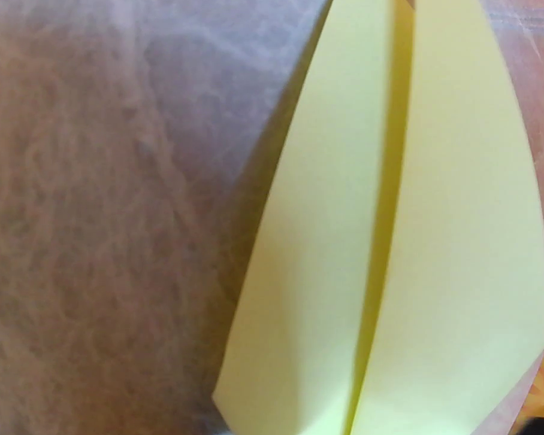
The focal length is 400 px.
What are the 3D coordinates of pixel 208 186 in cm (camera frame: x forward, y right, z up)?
(6.8, -1.1, 0.5)

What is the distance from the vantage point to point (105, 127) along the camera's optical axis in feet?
0.180

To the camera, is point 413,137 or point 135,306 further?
point 413,137

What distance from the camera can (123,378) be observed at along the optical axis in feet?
0.213

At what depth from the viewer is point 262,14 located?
0.067 meters

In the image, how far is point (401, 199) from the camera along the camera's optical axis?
0.102 metres

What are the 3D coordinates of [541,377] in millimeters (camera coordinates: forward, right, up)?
(502, 444, -244)

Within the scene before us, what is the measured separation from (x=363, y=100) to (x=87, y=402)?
8.4 cm

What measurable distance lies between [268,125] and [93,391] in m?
0.058

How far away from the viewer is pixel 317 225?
0.086 meters

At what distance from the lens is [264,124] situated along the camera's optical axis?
0.238 feet

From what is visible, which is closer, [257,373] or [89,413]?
[89,413]

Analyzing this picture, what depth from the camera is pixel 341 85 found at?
0.082 metres

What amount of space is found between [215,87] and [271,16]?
0.019 m

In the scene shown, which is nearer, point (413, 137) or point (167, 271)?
point (167, 271)

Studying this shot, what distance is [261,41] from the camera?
68mm

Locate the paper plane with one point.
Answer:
(365,215)
